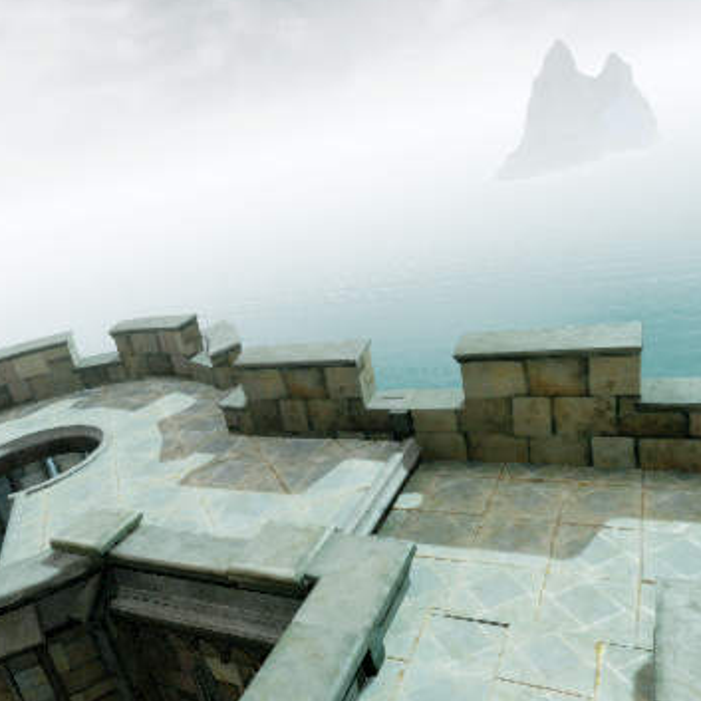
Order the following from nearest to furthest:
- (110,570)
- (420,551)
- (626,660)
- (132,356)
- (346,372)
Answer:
(626,660) → (420,551) → (110,570) → (346,372) → (132,356)

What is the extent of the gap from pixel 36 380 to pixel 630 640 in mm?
15047

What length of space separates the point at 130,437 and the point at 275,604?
252 inches

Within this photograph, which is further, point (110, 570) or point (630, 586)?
point (110, 570)

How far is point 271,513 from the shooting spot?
29.0 feet

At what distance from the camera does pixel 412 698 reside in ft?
19.2

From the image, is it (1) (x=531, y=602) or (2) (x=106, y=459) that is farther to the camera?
(2) (x=106, y=459)

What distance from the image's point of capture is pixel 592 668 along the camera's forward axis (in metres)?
5.90

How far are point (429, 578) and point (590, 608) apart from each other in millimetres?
1756

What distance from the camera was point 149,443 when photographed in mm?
12112

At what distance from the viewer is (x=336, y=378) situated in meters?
10.4

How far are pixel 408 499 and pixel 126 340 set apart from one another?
9841 millimetres

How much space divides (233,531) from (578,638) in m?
4.50

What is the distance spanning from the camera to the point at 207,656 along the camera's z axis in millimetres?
8619

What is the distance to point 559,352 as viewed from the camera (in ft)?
29.0

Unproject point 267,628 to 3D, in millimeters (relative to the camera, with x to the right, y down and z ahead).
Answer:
(-1057, 3489, 7580)

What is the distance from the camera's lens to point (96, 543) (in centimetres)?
808

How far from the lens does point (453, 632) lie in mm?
6609

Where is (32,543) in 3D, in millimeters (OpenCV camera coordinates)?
(-4906, 2995, 9145)

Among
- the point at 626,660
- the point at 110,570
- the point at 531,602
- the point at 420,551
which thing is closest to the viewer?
the point at 626,660

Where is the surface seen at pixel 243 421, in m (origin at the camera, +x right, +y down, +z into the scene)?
(-2.03, 1.38, 11.54)

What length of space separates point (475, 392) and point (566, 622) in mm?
3739
